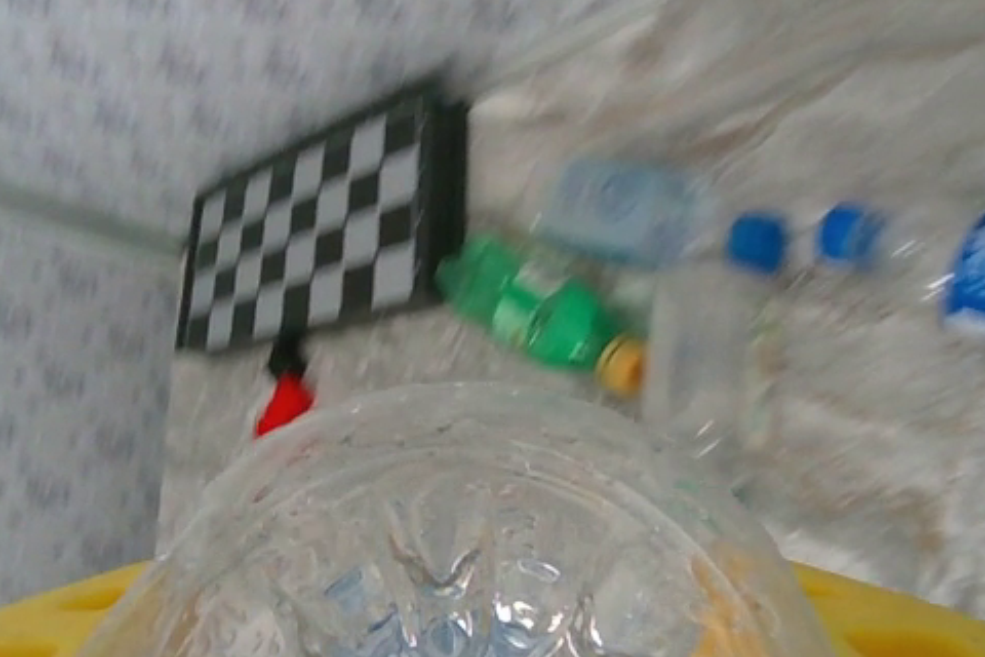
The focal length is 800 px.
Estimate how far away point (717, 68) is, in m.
0.503
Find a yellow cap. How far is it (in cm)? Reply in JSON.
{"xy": [622, 362], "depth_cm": 45.2}
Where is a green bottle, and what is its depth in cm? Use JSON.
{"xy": [540, 311], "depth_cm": 47.9}
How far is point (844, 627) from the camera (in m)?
0.071
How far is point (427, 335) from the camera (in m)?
0.626
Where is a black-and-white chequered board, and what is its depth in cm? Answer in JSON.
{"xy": [325, 235], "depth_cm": 68.3}
